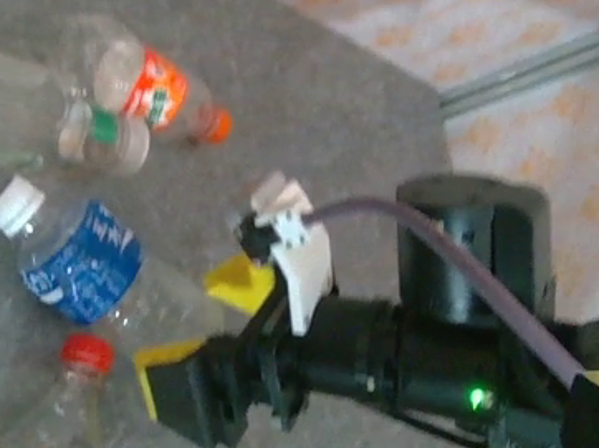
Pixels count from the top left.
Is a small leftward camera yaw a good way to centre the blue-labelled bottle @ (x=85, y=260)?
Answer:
Yes
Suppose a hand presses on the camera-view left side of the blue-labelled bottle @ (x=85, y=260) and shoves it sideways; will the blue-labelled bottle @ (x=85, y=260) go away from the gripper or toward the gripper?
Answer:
Toward the gripper
